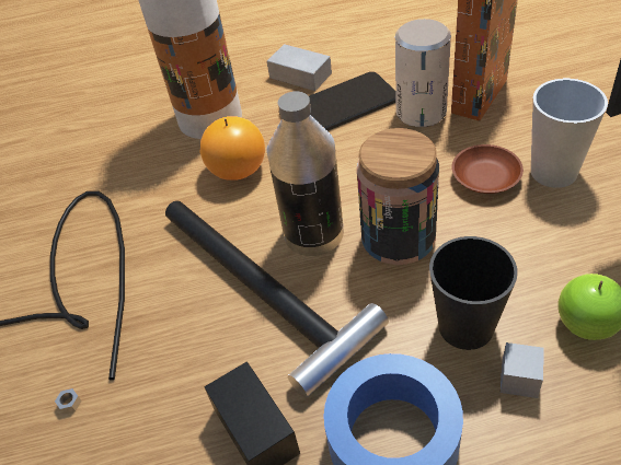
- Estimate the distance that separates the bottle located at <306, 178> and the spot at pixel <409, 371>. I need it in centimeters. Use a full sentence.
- The bottle located at <306, 178> and the spot at pixel <409, 371> sit about 20.8 centimeters from each other.
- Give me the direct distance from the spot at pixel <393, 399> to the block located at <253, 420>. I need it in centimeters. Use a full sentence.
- A straight line from the spot at pixel <393, 399> to the block located at <253, 420> would be 13.4 centimeters long.
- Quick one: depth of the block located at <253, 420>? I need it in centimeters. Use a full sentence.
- The block located at <253, 420> appears at a camera distance of 57.9 centimeters.
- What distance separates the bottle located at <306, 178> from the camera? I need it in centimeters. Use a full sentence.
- Measured from the camera, the bottle located at <306, 178> is 66.2 centimeters away.
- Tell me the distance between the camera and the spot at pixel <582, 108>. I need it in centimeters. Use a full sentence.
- The picture puts the spot at pixel <582, 108> at a depth of 75.2 centimeters.
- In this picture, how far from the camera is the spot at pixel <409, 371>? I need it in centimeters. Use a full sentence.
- In camera coordinates, the spot at pixel <409, 371> has a depth of 59.0 centimeters.
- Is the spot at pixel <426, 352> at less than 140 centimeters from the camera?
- yep
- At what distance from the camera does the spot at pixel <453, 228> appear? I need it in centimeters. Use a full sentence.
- By my estimate, the spot at pixel <453, 228> is 75.5 centimeters from the camera.
